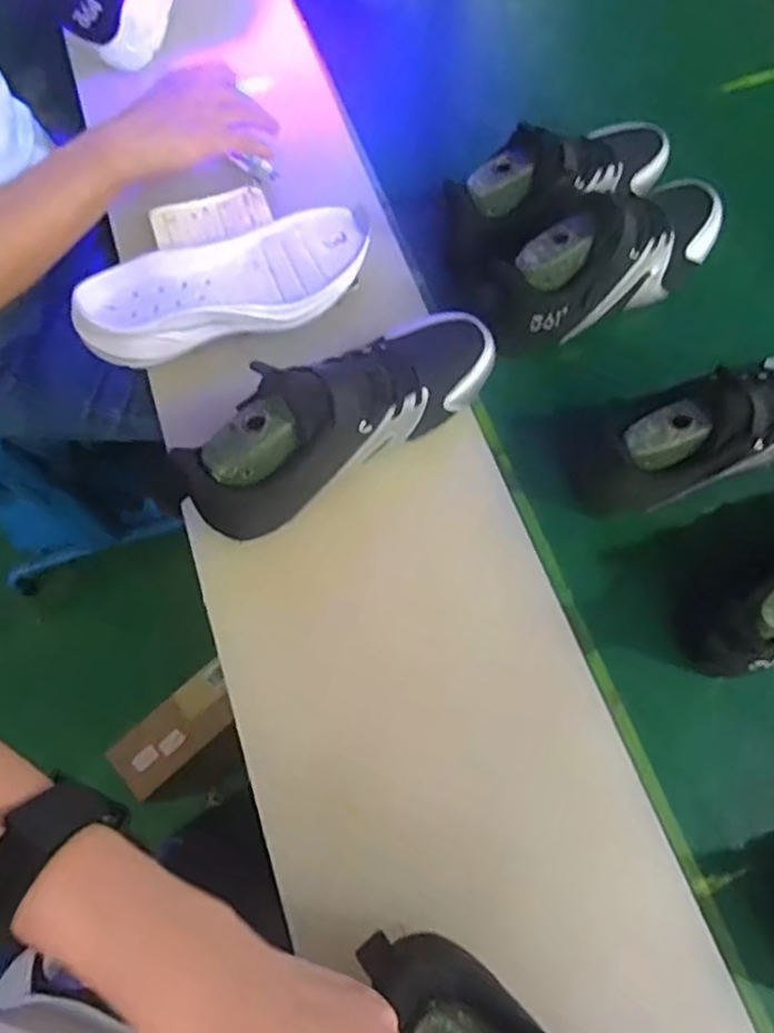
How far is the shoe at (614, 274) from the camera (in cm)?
58.3
